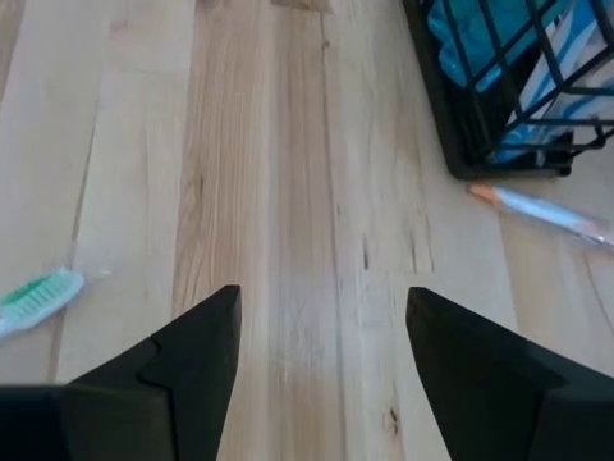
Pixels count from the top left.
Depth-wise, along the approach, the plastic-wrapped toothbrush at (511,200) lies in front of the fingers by 12.8 centimeters.
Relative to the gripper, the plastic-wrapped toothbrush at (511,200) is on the right.
